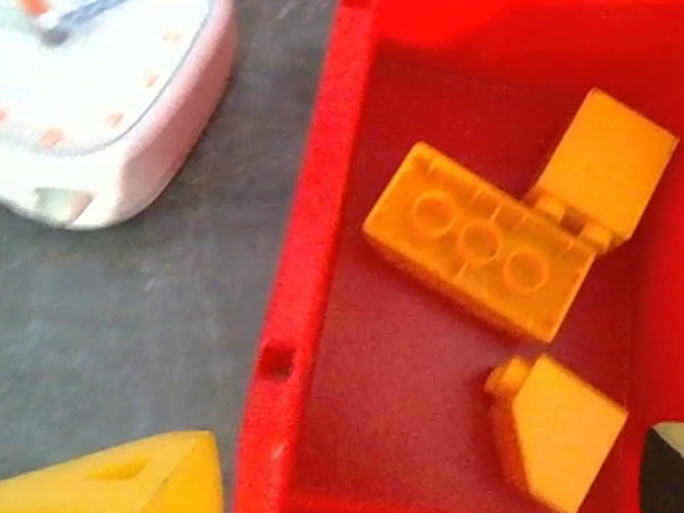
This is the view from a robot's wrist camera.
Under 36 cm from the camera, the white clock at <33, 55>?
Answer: Yes.
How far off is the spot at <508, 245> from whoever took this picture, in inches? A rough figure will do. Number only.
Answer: 9
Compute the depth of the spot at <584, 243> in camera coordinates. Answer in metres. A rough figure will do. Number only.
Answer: 0.23
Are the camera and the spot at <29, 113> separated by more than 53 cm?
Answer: No.
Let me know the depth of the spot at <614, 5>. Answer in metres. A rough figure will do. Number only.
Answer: 0.21
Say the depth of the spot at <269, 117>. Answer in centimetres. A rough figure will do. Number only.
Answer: 26
